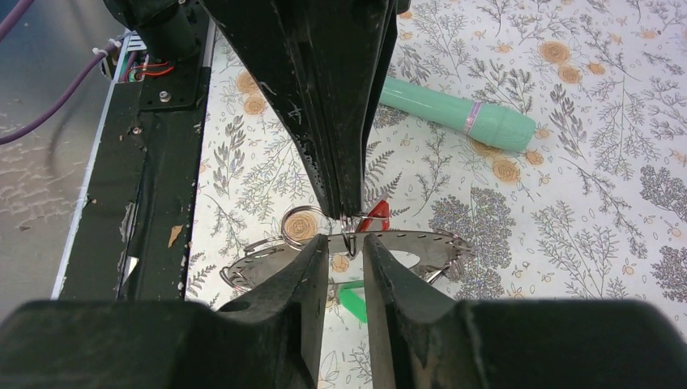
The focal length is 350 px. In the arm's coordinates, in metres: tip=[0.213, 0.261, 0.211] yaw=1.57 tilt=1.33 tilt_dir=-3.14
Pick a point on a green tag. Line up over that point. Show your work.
Green tag: pixel (353, 301)
Where the gripper would land: (351, 310)
Offset right in the image ~ 0.002 m
Offset up in the image ~ 0.009 m
Image right, in the arm's axes = (cos(yaw), sin(yaw)) = (cos(1.57), sin(1.57)) = (0.001, 1.000)
Image up, in the arm's axes = (-sin(yaw), cos(yaw)) = (-1.000, 0.001)
Move = offset right * image right + offset up * image up = 0.002 * (0.001, 1.000) + 0.009 * (-1.000, 0.001) = (-0.009, 0.002) m
Goal = tip + move = (0.213, 0.261) + (-0.009, 0.002) = (0.204, 0.263) m
Distance to move = sqrt((-0.009)**2 + 0.002**2) = 0.009 m
Lined up before the move (within 0.02 m)? 0.009 < 0.02, so yes
